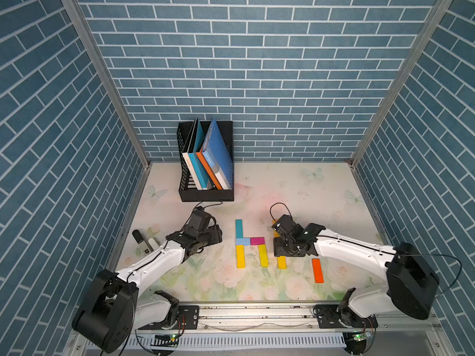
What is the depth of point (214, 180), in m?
0.972
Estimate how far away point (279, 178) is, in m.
1.172
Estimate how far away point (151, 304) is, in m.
0.576
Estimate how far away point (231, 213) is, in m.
1.027
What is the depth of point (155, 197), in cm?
108.6
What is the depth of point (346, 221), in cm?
100.6
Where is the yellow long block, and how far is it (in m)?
(240, 252), 0.898 m
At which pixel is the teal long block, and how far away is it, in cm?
(239, 227), 98.1 cm
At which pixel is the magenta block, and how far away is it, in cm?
(253, 241), 91.9 cm
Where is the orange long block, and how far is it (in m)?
(318, 278), 0.838 m
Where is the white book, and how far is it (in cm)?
(192, 170), 91.1 cm
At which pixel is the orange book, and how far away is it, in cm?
(208, 169), 91.5 cm
